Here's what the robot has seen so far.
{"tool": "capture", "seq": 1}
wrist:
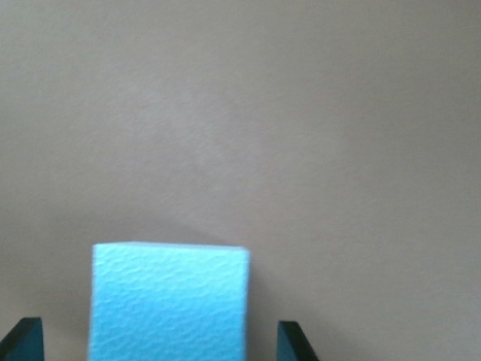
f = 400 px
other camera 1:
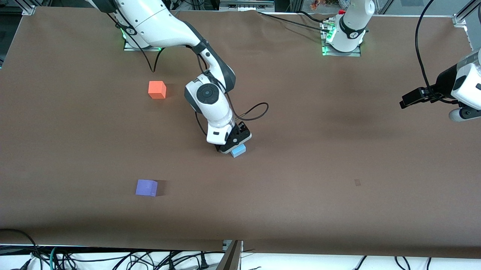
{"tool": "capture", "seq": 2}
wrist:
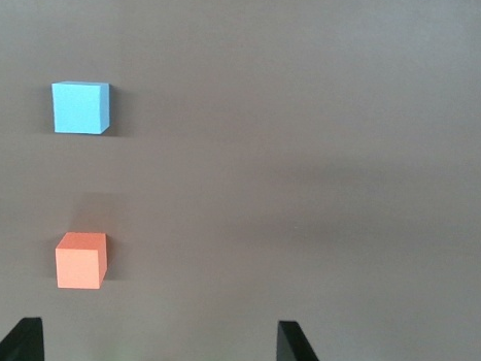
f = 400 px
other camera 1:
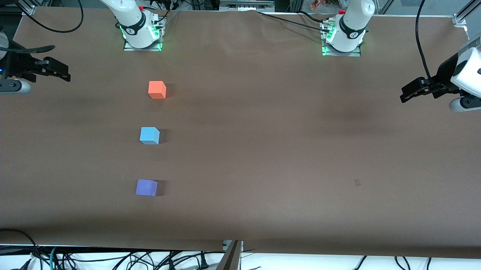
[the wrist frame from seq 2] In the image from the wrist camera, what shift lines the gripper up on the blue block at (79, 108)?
4.9 inches left, 4.5 inches up

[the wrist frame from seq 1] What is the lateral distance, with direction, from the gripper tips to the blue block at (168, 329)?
0.1 inches right

